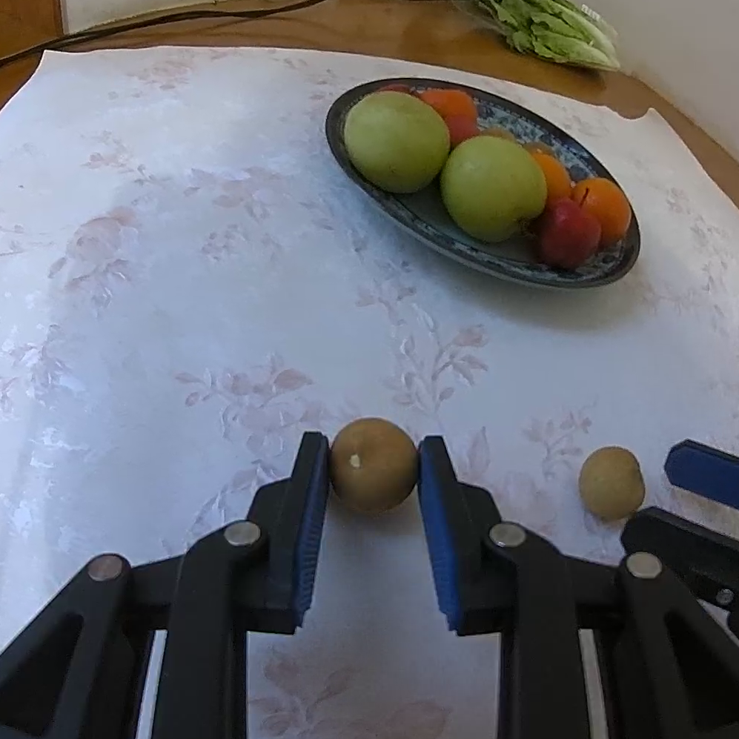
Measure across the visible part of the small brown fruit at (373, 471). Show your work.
Physical size ≈ 2.6 cm
Edge pixels: (373, 417), (373, 514)
Size in pixels = 514 - 417 = 97 px
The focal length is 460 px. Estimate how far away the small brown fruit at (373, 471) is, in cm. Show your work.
Distance from the camera = focal length × physical size / size in pixels = 460 × 2.6 / 97 = 12.3 cm
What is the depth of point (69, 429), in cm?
11.7
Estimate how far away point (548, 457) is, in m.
0.148
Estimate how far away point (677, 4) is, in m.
0.442
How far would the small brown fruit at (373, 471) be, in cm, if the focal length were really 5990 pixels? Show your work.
Distance from the camera = focal length × physical size / size in pixels = 5990 × 2.6 / 97 = 160.6 cm
